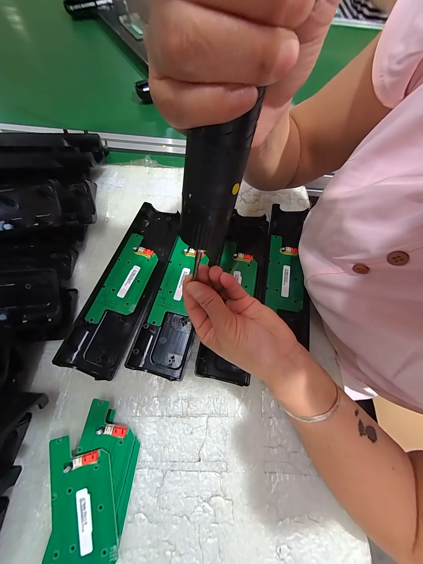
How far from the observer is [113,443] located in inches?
8.12

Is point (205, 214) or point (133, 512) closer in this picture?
point (205, 214)

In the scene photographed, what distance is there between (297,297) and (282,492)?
0.217 meters

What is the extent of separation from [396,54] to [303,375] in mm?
247

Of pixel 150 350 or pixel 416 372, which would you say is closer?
pixel 416 372

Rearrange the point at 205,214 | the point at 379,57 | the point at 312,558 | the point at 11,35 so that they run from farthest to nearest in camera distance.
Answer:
the point at 11,35 > the point at 312,558 > the point at 379,57 > the point at 205,214

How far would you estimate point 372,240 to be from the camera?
0.149 meters

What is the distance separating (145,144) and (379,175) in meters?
0.405

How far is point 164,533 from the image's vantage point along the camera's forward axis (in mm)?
193

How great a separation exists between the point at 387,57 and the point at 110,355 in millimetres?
374

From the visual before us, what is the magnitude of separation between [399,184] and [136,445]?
1.081ft

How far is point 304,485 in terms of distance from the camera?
210 mm

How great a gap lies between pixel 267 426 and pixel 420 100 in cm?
31.4

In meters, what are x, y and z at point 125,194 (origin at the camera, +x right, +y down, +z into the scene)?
(-0.148, -0.151, 0.340)

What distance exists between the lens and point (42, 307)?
0.241 metres

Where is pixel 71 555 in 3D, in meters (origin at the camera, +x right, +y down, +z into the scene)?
(-0.127, 0.248, 0.179)

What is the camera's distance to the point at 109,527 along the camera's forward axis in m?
0.188

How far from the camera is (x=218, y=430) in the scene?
8.89 inches

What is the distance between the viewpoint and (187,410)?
23.1 cm

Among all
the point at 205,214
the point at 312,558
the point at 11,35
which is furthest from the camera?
the point at 11,35

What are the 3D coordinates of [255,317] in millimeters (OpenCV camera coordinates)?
(44, 35, 196)

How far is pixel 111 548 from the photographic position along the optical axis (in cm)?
18.3

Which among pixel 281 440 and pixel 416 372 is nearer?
pixel 416 372
